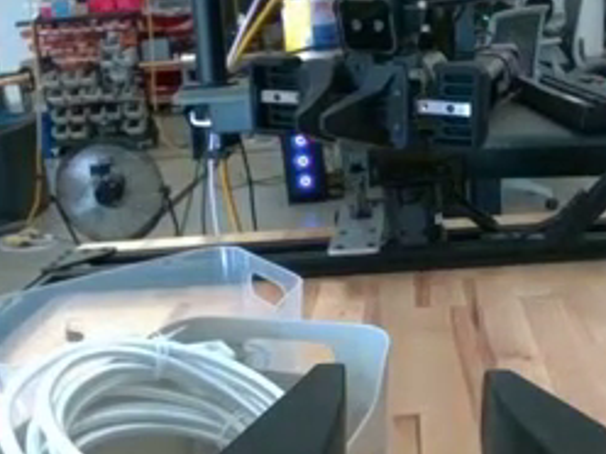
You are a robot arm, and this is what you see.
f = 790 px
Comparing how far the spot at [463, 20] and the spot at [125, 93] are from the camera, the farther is the spot at [125, 93].
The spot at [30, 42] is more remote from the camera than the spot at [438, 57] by 317.4 cm.
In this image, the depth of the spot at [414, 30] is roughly 52.8 cm.
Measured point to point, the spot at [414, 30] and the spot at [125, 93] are 342.6 cm apart.
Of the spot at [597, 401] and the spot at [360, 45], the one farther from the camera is the spot at [360, 45].
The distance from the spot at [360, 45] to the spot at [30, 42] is 350.9 cm.
